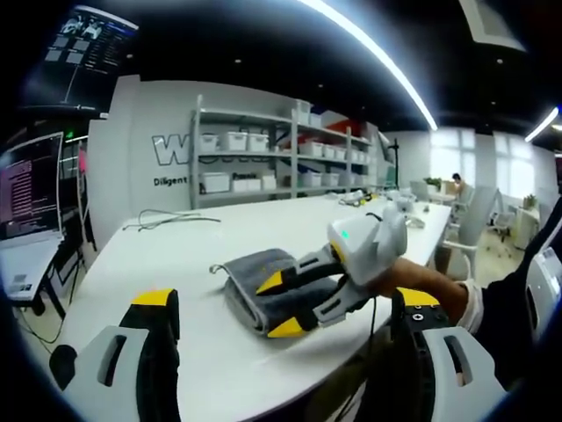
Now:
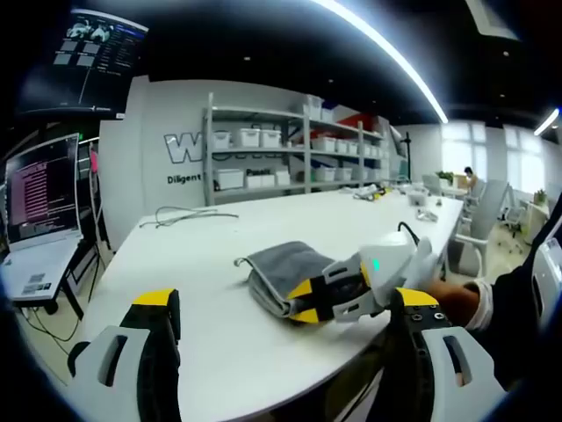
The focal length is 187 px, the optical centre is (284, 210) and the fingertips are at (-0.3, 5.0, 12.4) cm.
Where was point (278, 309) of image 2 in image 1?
[252, 319]
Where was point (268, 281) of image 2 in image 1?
[243, 290]
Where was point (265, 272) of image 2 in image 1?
[241, 280]
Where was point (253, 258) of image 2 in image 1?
[229, 266]
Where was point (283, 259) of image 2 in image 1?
[260, 267]
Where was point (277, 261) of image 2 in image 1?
[254, 269]
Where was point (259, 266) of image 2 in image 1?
[235, 274]
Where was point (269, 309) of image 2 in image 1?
[243, 319]
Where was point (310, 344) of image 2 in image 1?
[290, 356]
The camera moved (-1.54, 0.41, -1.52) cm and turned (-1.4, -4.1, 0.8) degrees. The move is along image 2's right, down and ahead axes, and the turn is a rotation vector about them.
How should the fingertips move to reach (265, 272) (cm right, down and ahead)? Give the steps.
In image 1: (241, 280)
Lens distortion: small
With the camera's turn undone = (241, 280) rotated by (1.4, 4.1, -0.8) degrees = (256, 274)
Shift in x = 256 - 265 = -9 px, too small to triangulate
Depth ≈ 32.9 cm
Right of the camera ≈ -3.5 cm
Down from the camera ≈ 11.3 cm
From the fingertips = (right, down, depth) - fingertips = (-3.5, 11.3, 32.9) - (-0.3, 5.0, 12.4) = (-3.2, 6.3, 20.5) cm
Between the fingers? no
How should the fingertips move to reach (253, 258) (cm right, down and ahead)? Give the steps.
In image 1: (229, 266)
Lens distortion: small
With the camera's turn undone = (229, 266) rotated by (1.4, 4.1, -0.8) degrees = (244, 261)
Shift in x = 244 - 253 = -9 px, too small to triangulate
Depth ≈ 37.0 cm
Right of the camera ≈ -6.4 cm
Down from the camera ≈ 9.8 cm
From the fingertips = (right, down, depth) - fingertips = (-6.4, 9.8, 37.0) - (-0.3, 5.0, 12.4) = (-6.1, 4.8, 24.6) cm
Between the fingers? no
